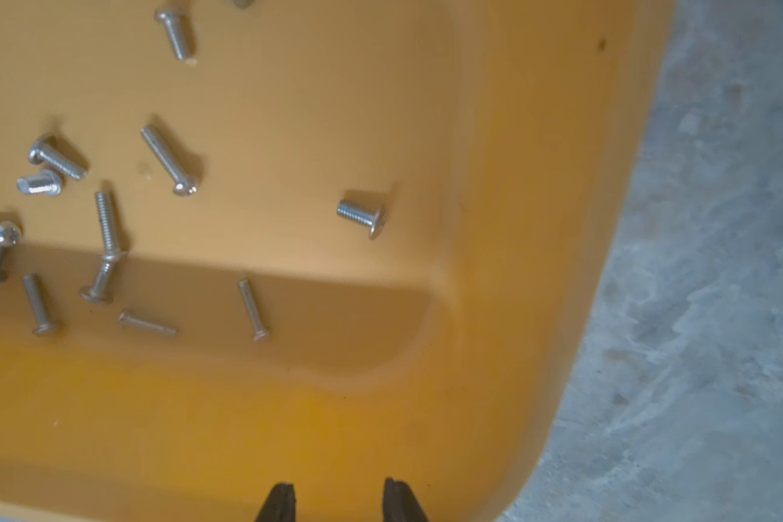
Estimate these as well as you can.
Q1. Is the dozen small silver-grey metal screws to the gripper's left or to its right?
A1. Left

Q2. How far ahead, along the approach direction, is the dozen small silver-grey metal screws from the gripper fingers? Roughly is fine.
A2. 8 centimetres

